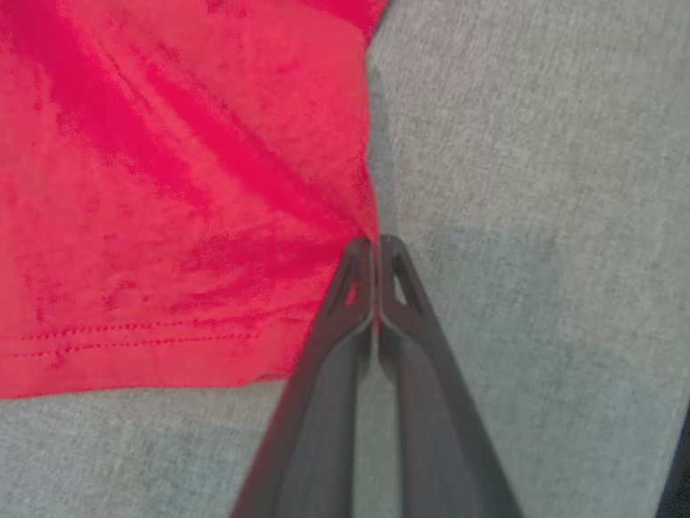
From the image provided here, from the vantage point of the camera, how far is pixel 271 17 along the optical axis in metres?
0.117

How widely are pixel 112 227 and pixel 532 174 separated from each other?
120 mm

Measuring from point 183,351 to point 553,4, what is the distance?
0.147 meters

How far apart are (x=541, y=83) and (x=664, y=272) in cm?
6.8

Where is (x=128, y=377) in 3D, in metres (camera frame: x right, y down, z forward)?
(-0.062, 0.034, 0.128)

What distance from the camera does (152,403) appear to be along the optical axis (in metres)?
0.127

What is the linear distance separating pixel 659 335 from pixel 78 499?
0.586 ft

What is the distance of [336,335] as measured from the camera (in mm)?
76

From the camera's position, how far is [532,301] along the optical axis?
124 millimetres

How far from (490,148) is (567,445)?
9.0 centimetres

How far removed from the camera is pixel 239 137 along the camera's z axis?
0.117m

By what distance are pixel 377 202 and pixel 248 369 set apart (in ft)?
0.195

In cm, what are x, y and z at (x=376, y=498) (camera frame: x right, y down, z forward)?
(0.9, 6.6, 12.4)

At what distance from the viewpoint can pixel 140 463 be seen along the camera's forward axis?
128 mm

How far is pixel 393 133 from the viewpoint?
0.121 m

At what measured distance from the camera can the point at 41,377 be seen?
129mm

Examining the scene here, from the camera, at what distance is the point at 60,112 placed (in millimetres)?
119

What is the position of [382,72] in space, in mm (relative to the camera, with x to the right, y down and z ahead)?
(11, -54, 120)
